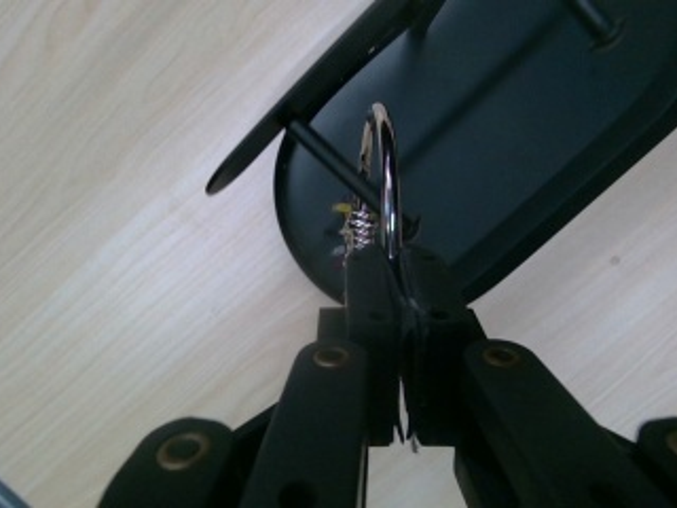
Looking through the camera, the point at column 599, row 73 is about 0.275 m away.
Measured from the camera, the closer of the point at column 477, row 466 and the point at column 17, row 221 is the point at column 477, row 466.
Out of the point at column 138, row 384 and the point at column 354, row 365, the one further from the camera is the point at column 138, row 384.
